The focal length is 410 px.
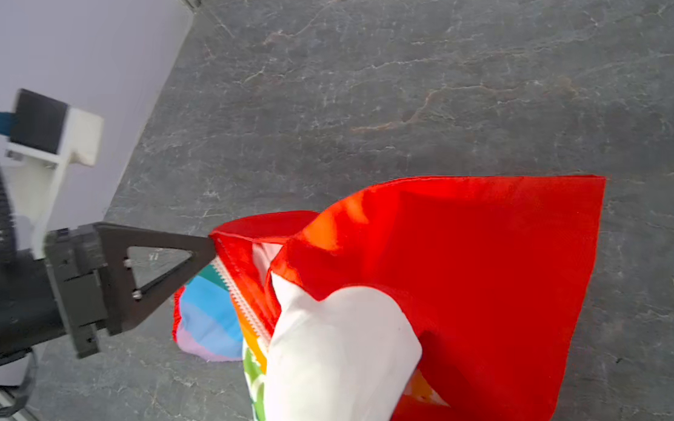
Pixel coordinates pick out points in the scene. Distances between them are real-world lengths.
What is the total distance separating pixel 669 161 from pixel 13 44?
81.6 centimetres

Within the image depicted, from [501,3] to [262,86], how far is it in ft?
1.100

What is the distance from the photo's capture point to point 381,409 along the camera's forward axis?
0.312 feet

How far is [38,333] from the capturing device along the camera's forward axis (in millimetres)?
244

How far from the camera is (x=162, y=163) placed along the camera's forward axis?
66.9 cm

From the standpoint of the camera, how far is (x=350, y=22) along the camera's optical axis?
23.29 inches

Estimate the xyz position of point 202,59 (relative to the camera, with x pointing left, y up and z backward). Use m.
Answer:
(0.225, 0.234, -0.718)

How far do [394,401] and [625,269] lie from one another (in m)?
0.338

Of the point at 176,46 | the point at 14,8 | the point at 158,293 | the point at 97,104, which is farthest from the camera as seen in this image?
the point at 176,46

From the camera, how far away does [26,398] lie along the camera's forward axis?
1.972 feet

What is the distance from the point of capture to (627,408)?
0.307 m

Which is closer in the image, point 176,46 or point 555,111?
point 555,111

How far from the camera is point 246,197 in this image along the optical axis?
56.5cm

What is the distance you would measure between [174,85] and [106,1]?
15.5 centimetres

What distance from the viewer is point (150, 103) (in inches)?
31.20

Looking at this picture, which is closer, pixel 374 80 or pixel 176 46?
pixel 374 80

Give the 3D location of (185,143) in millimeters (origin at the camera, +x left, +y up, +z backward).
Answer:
(238, 96, -662)

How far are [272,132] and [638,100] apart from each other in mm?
423

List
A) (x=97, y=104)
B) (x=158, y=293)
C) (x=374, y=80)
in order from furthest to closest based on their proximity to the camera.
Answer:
(x=97, y=104) → (x=374, y=80) → (x=158, y=293)

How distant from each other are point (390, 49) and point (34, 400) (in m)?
0.713

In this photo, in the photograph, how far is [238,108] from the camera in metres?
0.635

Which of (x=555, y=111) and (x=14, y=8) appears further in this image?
(x=14, y=8)

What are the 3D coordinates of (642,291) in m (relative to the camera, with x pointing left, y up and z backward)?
(-0.257, -0.064, -0.332)
